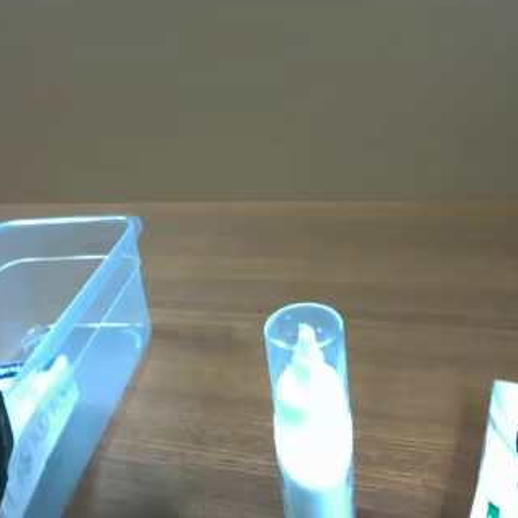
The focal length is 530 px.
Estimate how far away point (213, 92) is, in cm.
59.3
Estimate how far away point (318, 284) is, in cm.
46.6
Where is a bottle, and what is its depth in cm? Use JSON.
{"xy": [304, 441], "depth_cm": 19.5}
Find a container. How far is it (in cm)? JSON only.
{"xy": [59, 338], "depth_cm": 28.7}
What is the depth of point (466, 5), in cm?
49.5
